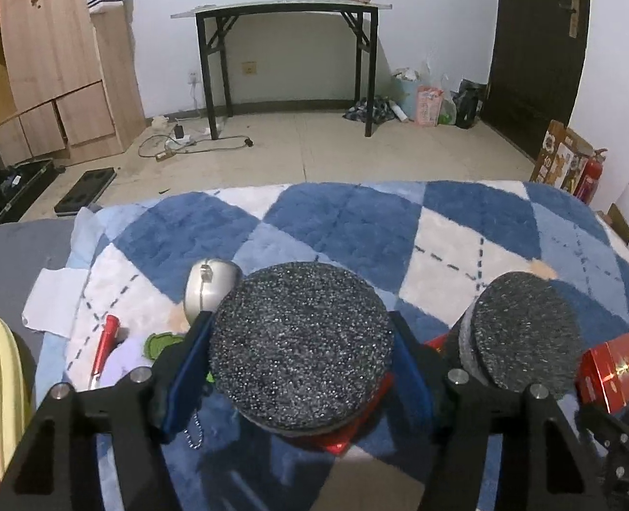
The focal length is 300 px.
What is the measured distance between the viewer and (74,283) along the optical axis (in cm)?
19.5

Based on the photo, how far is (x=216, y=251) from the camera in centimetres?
21.9

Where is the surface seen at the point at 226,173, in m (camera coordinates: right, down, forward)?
(-0.372, -0.349, 1.212)

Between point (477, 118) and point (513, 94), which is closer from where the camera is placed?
point (513, 94)

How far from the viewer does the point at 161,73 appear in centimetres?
139.7

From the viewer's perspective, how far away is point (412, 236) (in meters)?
0.23

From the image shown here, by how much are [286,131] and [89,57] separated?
45.86 inches

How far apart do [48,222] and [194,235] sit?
0.23 metres

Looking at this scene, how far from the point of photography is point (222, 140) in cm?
144.2

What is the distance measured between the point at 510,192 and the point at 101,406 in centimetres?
35.8

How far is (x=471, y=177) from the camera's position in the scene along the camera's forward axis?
1288mm

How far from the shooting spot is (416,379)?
7.7 cm

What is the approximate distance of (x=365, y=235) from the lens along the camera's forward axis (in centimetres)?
22.8

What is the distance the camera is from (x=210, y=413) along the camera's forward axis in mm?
144

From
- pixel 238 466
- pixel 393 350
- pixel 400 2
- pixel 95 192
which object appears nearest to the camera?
pixel 393 350

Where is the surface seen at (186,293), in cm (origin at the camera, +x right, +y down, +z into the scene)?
(-6.9, 2.1, 15.2)

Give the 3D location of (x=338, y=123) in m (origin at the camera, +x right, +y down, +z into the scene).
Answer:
(0.143, -0.763, 1.626)

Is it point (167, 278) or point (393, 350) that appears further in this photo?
point (167, 278)

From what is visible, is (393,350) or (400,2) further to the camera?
(400,2)

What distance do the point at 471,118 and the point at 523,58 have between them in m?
0.61

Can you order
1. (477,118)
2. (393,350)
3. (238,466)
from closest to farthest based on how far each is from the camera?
(393,350)
(238,466)
(477,118)

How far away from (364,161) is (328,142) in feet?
0.80

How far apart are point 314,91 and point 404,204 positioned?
176.5cm
